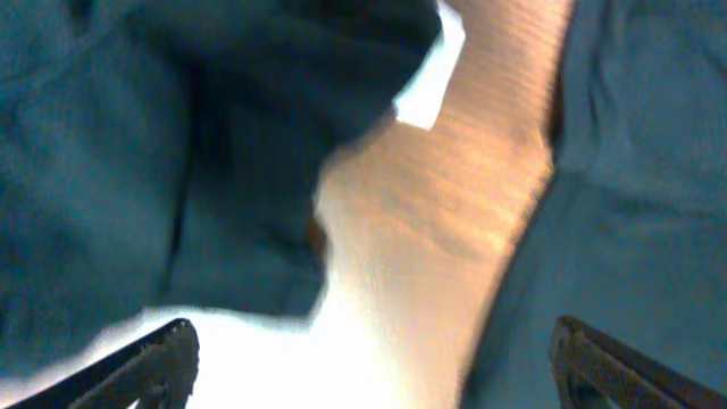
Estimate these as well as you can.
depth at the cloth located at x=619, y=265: 23.4 cm.
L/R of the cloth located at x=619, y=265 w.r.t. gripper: Right.
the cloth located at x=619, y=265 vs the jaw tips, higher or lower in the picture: Higher.
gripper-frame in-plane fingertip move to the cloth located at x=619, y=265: 16.2 cm right and 6.5 cm down.
